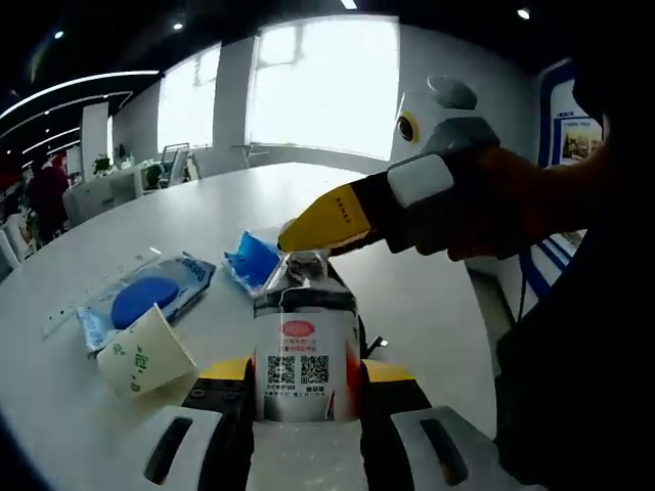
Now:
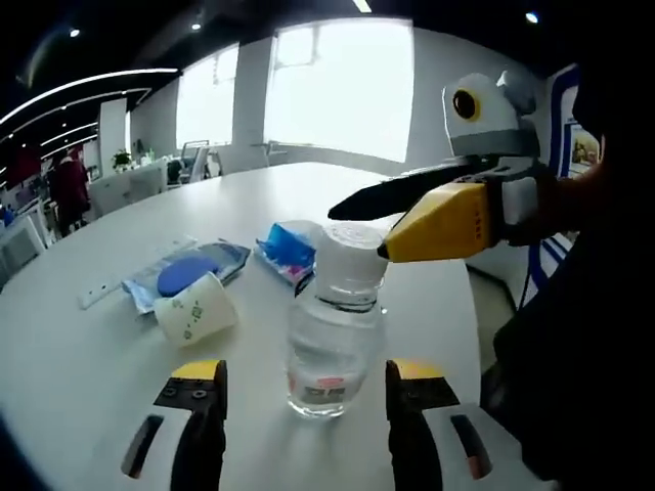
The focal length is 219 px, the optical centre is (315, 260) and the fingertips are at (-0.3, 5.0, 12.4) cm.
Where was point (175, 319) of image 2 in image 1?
[118, 369]
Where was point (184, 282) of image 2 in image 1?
[139, 311]
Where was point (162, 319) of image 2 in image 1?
[103, 368]
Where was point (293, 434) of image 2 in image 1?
out of view
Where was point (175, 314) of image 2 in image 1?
[117, 362]
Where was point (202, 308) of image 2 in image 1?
[146, 356]
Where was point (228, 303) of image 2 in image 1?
[178, 346]
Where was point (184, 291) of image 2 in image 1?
[130, 328]
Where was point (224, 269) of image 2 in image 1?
[185, 292]
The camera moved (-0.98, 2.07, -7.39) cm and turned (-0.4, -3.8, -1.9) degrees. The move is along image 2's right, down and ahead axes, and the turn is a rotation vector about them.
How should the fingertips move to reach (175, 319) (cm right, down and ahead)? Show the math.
Match in image 1: (118, 369)
Lens distortion: too large to triangulate
Depth ≈ 19.4 cm
Right of the camera ≈ -15.0 cm
Down from the camera ≈ 6.3 cm
Offset = (right, down, depth) - fingertips = (-15.0, 6.3, 19.4) - (-0.3, 5.0, 12.4) = (-14.7, 1.3, 7.0) cm
Between the fingers? no
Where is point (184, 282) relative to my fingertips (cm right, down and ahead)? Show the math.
Match in image 1: (139, 311)
Lens distortion: too large to triangulate
Depth ≈ 29.2 cm
Right of the camera ≈ -20.0 cm
Down from the camera ≈ 3.4 cm
Offset = (right, down, depth) - fingertips = (-20.0, 3.4, 29.2) - (-0.3, 5.0, 12.4) = (-19.7, -1.6, 16.8) cm
Between the fingers? no
